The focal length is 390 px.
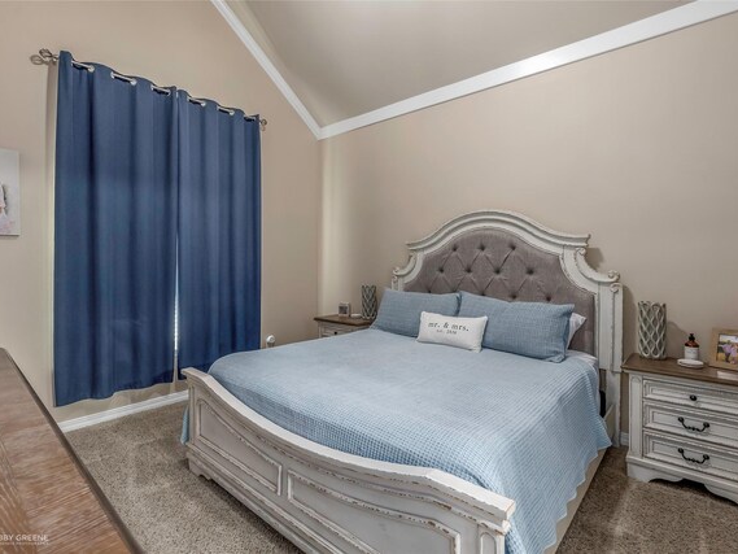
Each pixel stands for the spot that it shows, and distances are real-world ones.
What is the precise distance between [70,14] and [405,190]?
8.66 feet

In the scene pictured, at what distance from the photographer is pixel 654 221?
234 centimetres

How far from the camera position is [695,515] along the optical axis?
1.77 m

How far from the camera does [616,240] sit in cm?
247

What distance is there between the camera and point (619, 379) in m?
2.40

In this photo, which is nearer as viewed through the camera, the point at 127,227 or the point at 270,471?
the point at 270,471

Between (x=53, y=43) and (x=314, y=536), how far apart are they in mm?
3228

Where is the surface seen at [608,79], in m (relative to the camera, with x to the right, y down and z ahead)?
(1.51, -1.24, 2.47)

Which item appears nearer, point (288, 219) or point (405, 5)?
point (405, 5)

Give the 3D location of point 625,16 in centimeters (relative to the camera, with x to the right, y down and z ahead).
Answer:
(153, -156, 235)

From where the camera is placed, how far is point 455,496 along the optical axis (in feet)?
3.36

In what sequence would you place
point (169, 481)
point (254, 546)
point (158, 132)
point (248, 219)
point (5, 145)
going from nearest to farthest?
point (254, 546), point (169, 481), point (5, 145), point (158, 132), point (248, 219)

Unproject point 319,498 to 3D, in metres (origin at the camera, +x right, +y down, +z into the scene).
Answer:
(-0.18, 0.79, 1.41)

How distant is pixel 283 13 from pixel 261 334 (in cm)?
277

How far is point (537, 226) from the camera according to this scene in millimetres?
2650

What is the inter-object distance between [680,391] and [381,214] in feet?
8.33

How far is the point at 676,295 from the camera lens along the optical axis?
89.4 inches

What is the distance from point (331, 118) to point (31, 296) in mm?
2911

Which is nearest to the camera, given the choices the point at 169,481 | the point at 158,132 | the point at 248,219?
the point at 169,481

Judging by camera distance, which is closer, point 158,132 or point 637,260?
point 637,260

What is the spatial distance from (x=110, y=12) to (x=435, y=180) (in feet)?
8.64

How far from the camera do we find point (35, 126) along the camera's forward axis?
248 cm

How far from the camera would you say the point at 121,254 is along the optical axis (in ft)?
9.00
